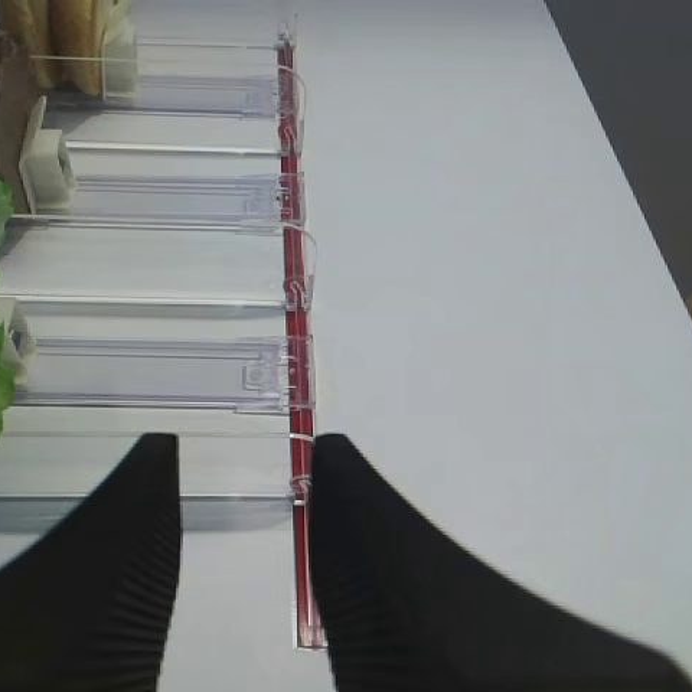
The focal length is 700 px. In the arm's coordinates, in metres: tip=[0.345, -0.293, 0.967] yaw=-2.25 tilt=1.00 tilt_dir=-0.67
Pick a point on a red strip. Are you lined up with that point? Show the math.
Red strip: pixel (290, 289)
Going straight down, the gripper lands at: (249, 661)
Gap right in the picture ≈ 0.022 m
Gap up in the picture ≈ 0.178 m
Picture right, in the arm's axes = (cos(yaw), sin(yaw)) = (cos(-2.25), sin(-2.25)) = (-0.628, -0.778)
Picture up, in the arm's axes = (-sin(yaw), cos(yaw)) = (0.778, -0.628)
Move = gap right × picture right + gap up × picture up = 0.022 × (-0.628, -0.778) + 0.178 × (0.778, -0.628) = (0.125, -0.129) m
New position = tip + move = (0.345, -0.293) + (0.125, -0.129) = (0.470, -0.422) m
Distance to move = √(0.125² + (-0.129)²) = 0.180 m
Lined up (within 0.02 m)? 0.180 ≥ 0.02, so no
